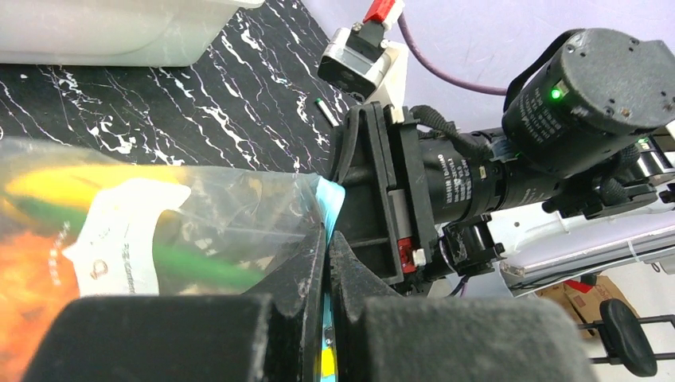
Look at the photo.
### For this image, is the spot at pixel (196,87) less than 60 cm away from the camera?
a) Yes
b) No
a

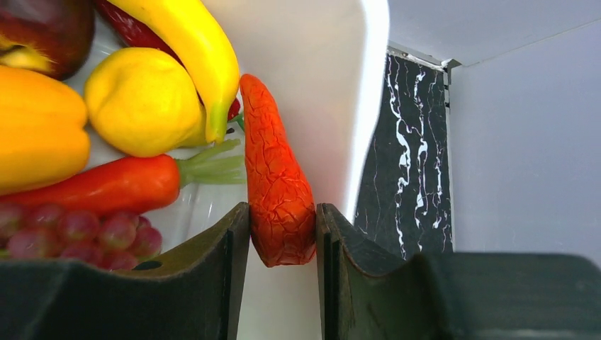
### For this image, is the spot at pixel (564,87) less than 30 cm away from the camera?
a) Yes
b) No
b

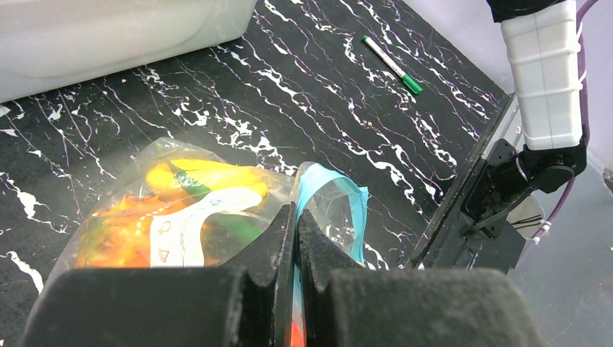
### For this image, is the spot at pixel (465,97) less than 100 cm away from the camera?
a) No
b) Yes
b

